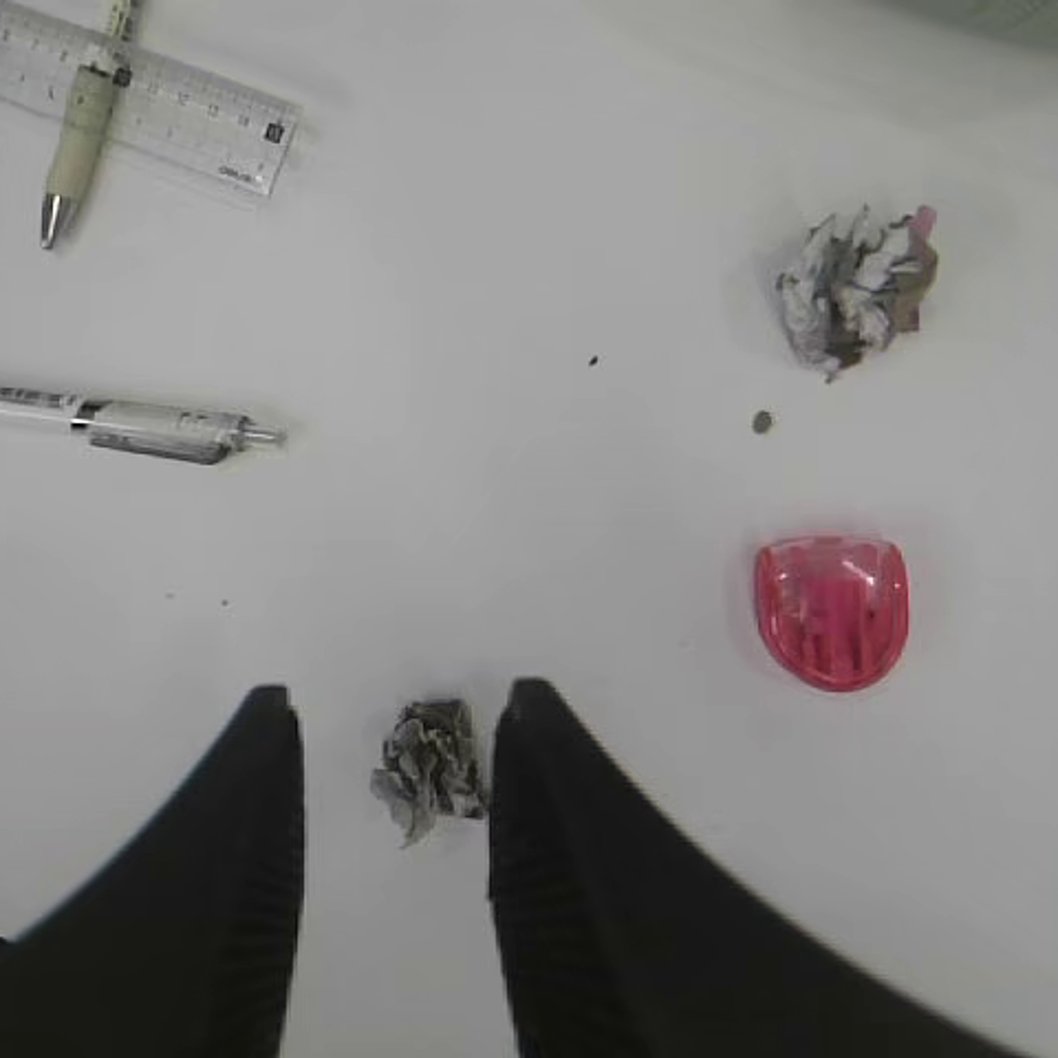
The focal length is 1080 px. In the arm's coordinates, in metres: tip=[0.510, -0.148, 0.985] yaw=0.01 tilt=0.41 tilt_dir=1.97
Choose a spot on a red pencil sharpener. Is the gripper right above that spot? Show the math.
Red pencil sharpener: at (832, 594)
Spot straight below the gripper: (485, 541)
Offset right in the image ≈ 0.093 m
Offset up in the image ≈ -0.011 m
Image right, in the arm's axes = (cos(yaw), sin(yaw)) = (cos(0.01), sin(0.01)) = (1.000, 0.010)
Image up, in the arm's axes = (-sin(yaw), cos(yaw)) = (-0.010, 1.000)
Move = offset right · image right + offset up · image up = 0.093 · (1.000, 0.010) + (-0.011) · (-0.010, 1.000) = (0.093, -0.010) m
Target = tip + move = (0.510, -0.148) + (0.093, -0.010) = (0.603, -0.158) m
Distance to move = √(0.093² + (-0.010)²) = 0.094 m
Lined up (within 0.02 m)? 0.094 ≥ 0.02, so no
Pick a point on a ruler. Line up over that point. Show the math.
Ruler: at (181, 115)
Spot straight below the gripper: (485, 541)
Offset right in the image ≈ -0.092 m
Offset up in the image ≈ 0.128 m
Image right, in the arm's axes = (cos(yaw), sin(yaw)) = (cos(0.01), sin(0.01)) = (1.000, 0.010)
Image up, in the arm's axes = (-sin(yaw), cos(yaw)) = (-0.010, 1.000)
Move = offset right · image right + offset up · image up = -0.092 · (1.000, 0.010) + 0.128 · (-0.010, 1.000) = (-0.093, 0.127) m
Target = tip + move = (0.510, -0.148) + (-0.093, 0.127) = (0.417, -0.021) m
Distance to move = √((-0.093)² + 0.127²) = 0.157 m
Lined up already (within 0.02 m)? 0.157 ≥ 0.02, so no
